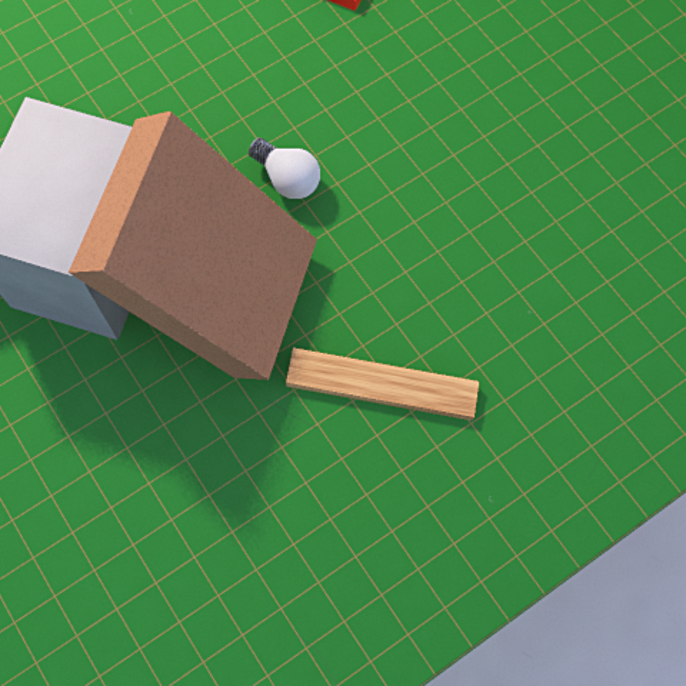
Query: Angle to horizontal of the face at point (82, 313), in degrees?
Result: 90
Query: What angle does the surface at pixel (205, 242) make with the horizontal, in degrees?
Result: 51
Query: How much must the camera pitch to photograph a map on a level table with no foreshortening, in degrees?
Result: 19
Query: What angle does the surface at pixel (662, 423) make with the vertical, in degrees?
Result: 90
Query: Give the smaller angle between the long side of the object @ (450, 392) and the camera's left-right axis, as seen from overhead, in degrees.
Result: 10
